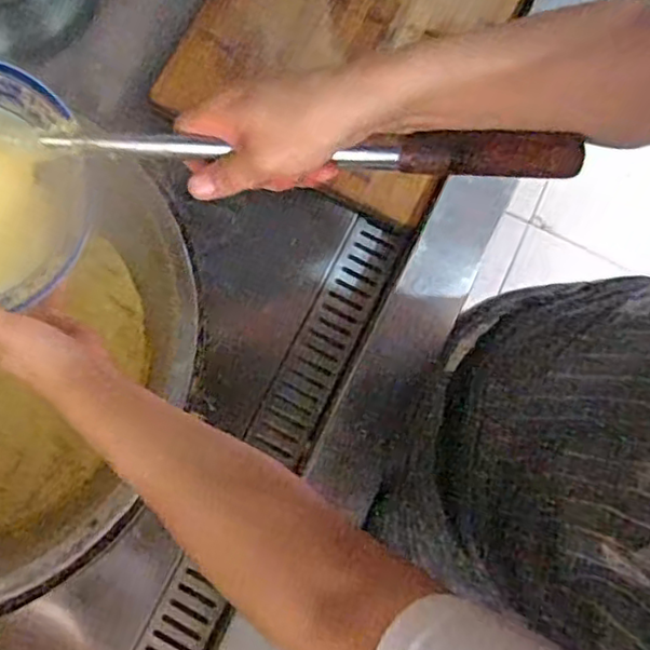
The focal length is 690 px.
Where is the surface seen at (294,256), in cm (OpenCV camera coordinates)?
(-3.4, -7.1, 71.5)

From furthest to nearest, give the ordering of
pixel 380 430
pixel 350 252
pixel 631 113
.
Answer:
pixel 350 252
pixel 380 430
pixel 631 113

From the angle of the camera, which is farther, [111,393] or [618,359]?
[111,393]

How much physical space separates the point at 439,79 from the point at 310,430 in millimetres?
405

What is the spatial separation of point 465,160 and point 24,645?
582 mm

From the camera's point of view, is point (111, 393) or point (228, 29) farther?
point (228, 29)

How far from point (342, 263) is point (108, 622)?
0.437 m

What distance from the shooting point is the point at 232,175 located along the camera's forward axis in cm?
39.3

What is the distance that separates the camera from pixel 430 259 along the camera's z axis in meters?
0.690

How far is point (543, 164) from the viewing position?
1.389ft

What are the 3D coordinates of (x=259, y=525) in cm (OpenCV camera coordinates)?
(-4.1, 11.8, 42.2)

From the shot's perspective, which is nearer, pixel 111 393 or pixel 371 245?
pixel 111 393

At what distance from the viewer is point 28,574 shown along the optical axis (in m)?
0.589

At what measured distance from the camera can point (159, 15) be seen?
2.792 ft

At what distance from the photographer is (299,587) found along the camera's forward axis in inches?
16.13

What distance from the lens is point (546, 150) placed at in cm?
42.0

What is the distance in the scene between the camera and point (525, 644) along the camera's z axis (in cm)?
32.5

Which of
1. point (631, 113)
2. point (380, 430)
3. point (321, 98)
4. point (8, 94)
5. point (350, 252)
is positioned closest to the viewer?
point (321, 98)

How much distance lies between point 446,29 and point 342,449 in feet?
1.550

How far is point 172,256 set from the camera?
67.1 cm

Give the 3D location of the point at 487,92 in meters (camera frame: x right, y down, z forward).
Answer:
(0.087, -0.129, 0.393)

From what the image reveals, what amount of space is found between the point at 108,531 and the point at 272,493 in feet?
0.864

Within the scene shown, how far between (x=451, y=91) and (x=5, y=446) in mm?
638
